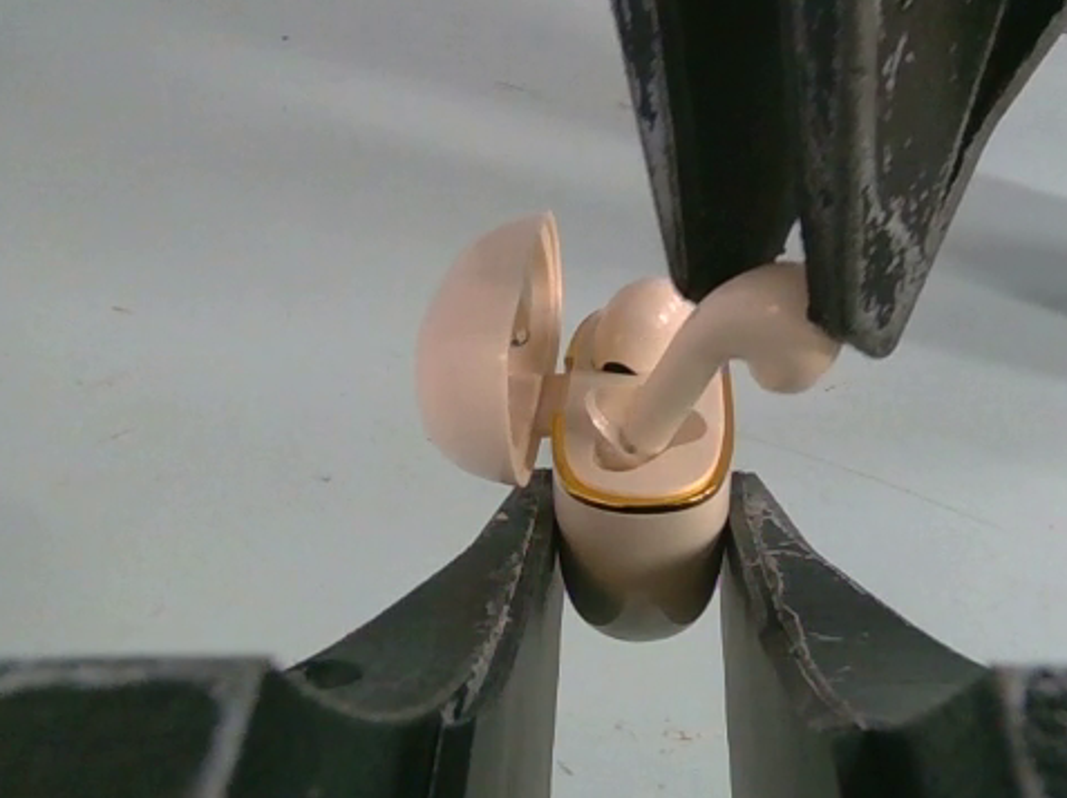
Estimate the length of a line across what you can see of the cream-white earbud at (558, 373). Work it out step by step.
Real size ≈ 4.1 cm
Edge pixels: (431, 308), (731, 463)
Apparent size = √((731 − 431)² + (463 − 308)²) = 338 px
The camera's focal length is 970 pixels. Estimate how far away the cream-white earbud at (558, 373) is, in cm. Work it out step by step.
Depth = focal length × real size / apparent size = 970 × 4.1 / 338 = 11.8 cm
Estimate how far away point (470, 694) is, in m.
0.071
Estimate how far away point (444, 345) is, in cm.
11.3
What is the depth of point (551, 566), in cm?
11.7
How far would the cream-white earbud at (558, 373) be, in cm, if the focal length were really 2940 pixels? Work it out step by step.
Depth = focal length × real size / apparent size = 2940 × 4.1 / 338 = 35.7 cm
